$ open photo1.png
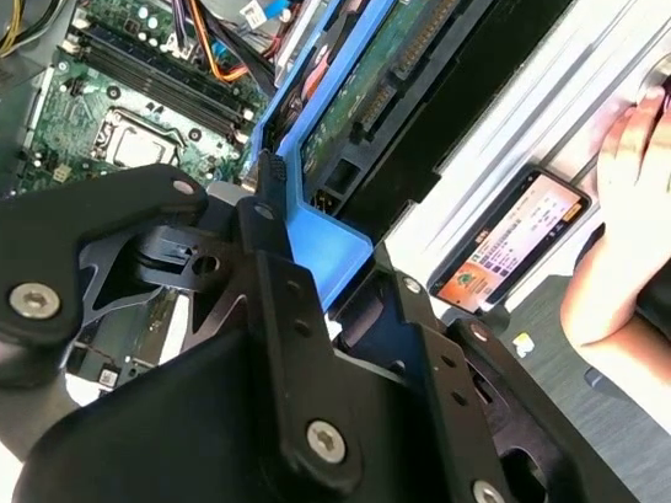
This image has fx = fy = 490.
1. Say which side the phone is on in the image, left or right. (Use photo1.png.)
right
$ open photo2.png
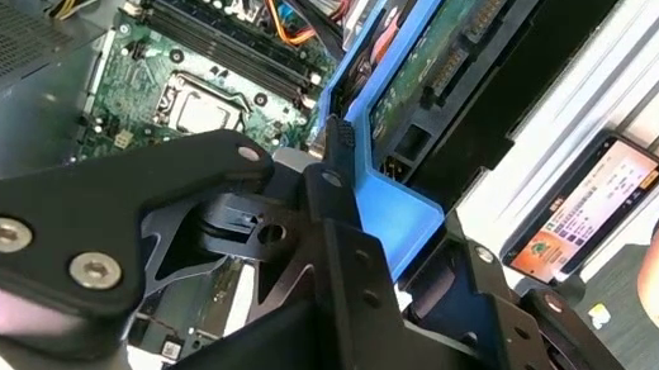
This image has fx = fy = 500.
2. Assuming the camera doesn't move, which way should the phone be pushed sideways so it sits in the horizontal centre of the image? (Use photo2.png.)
left
